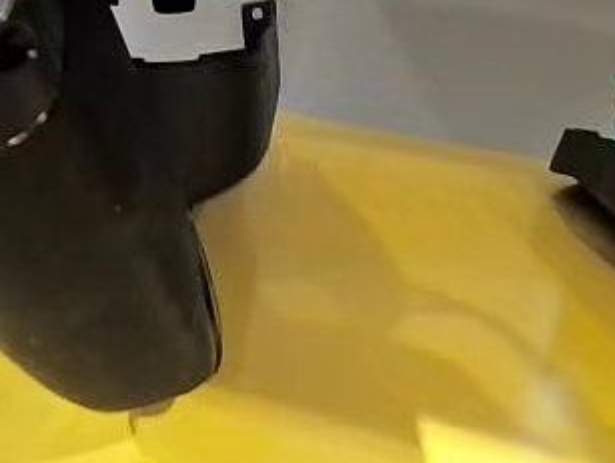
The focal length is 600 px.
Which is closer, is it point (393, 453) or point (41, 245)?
point (41, 245)

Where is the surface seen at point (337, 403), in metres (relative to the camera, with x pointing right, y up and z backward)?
(0.005, -0.033, -0.125)

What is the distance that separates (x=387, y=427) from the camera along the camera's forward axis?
11.9 centimetres

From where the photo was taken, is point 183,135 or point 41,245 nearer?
point 41,245

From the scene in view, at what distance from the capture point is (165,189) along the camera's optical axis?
0.07 m

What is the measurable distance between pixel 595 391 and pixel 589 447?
21 mm

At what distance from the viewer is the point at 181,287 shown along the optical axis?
0.08 meters

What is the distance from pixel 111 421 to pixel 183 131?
0.06 meters

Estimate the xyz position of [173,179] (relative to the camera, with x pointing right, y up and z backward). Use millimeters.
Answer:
(-16, 6, -72)

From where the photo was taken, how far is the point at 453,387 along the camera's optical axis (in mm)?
141

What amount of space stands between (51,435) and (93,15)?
2.79 inches

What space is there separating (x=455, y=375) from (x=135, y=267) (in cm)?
9.6

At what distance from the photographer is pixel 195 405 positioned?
11.7 centimetres

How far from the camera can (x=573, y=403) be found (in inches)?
5.64

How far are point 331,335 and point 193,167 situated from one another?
52 millimetres

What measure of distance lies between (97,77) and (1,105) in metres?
0.01

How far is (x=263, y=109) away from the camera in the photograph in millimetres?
155

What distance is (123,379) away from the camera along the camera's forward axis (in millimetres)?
79

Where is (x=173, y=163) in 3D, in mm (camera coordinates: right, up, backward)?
(-17, 9, -74)

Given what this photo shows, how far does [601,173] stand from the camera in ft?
0.79

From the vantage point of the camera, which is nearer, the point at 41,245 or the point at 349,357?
the point at 41,245
